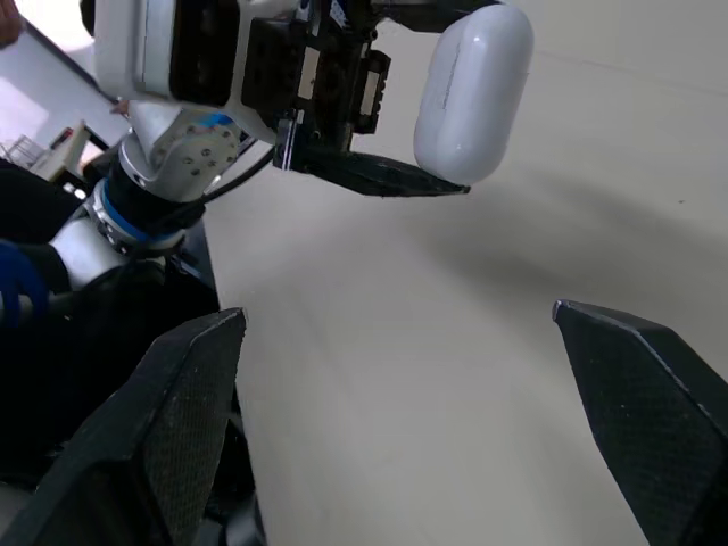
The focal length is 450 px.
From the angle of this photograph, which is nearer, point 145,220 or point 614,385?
point 614,385

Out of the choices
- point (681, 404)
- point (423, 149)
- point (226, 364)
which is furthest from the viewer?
point (423, 149)

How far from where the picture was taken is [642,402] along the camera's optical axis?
2.82 inches

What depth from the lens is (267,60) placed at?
16.9 cm

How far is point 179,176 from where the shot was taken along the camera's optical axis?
30.5cm

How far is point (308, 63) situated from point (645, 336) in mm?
148

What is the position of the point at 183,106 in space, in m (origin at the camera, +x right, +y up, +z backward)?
(-0.066, 0.061, -0.162)

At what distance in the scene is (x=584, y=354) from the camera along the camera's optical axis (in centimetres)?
9.0

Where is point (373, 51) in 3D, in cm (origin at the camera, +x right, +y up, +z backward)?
(0.4, 9.4, -18.9)

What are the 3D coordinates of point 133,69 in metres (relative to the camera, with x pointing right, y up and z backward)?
(-0.074, 0.065, -0.142)

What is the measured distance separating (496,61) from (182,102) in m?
0.109

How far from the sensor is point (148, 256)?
0.356 metres

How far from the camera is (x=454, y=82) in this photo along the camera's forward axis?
12.0cm

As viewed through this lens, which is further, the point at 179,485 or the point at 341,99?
the point at 341,99

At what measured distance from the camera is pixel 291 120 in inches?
6.89

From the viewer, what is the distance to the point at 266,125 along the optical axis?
0.635 feet

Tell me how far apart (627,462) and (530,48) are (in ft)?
0.337

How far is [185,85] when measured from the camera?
15.5 centimetres

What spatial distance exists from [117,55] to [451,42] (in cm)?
10.2

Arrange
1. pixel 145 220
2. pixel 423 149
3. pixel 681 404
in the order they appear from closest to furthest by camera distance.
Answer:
pixel 681 404 → pixel 423 149 → pixel 145 220

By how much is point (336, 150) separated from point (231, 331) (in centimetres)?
11.6

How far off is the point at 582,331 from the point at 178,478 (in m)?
0.078

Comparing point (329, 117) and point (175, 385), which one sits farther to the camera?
point (329, 117)
